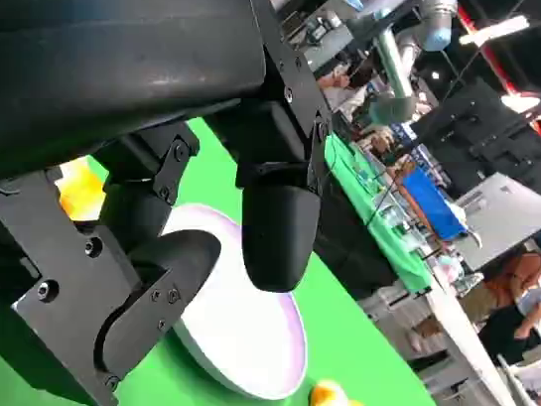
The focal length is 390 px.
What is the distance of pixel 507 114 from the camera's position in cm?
220.1

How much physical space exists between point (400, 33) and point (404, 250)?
117.2cm

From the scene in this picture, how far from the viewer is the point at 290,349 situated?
39.4cm

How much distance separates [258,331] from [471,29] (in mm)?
5033

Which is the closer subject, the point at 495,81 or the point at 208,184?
the point at 208,184

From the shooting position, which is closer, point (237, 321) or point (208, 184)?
point (237, 321)

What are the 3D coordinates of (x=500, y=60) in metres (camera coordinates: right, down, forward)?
(2.656, -1.657, 4.413)

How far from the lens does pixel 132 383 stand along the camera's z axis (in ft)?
0.785

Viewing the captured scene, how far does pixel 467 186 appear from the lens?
2.296m

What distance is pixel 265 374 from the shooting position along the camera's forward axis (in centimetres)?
34.4

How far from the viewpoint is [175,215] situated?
0.353m

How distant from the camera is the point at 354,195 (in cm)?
107.4

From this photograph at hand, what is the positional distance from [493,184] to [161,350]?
67.10 inches

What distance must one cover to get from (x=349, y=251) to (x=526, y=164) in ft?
5.363

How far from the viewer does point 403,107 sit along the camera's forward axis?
1.648 m

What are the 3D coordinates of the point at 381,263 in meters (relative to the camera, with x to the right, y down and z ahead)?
(0.312, 0.170, 1.098)

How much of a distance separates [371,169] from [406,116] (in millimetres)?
341

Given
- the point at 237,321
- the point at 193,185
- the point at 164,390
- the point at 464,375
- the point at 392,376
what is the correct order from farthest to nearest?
the point at 464,375, the point at 392,376, the point at 193,185, the point at 237,321, the point at 164,390

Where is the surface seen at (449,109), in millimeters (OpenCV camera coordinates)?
(1104, -580, 2385)

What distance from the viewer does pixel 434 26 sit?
1.648 metres

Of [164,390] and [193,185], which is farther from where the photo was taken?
[193,185]

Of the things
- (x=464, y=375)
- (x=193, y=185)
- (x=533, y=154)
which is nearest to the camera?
(x=193, y=185)

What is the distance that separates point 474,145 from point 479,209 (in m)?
0.894
